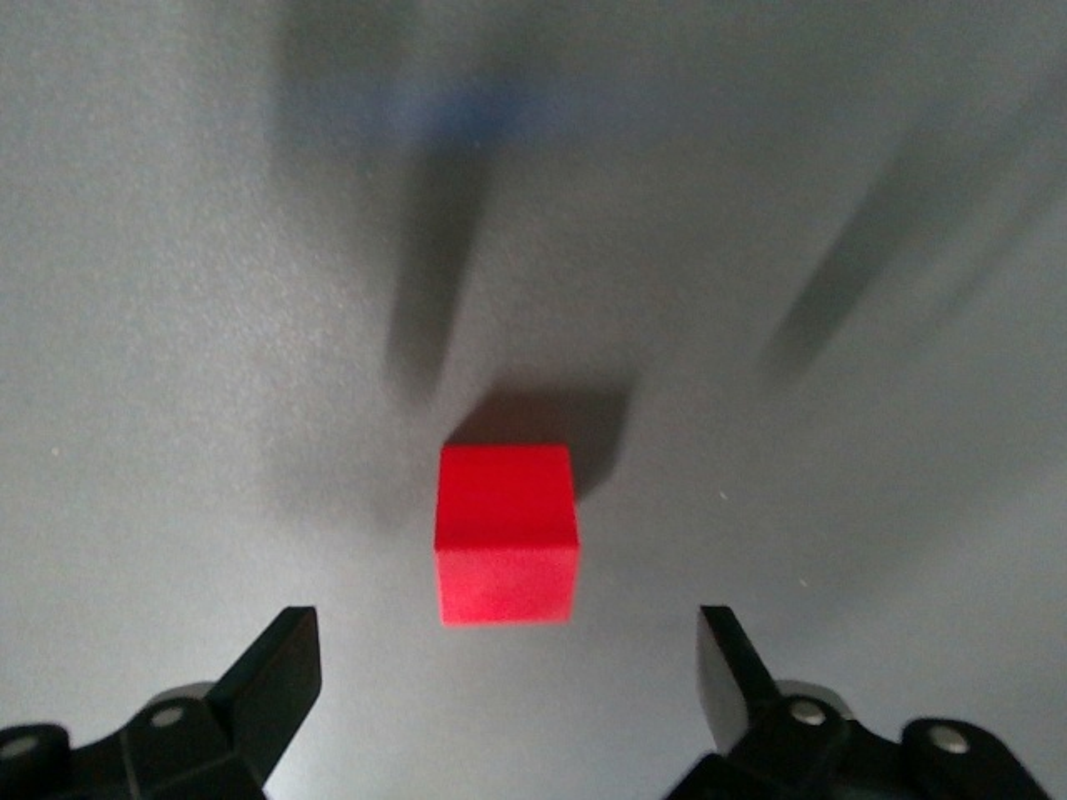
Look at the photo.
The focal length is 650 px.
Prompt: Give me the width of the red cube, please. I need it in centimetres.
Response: 3.4

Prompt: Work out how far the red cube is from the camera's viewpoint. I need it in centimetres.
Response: 15.0

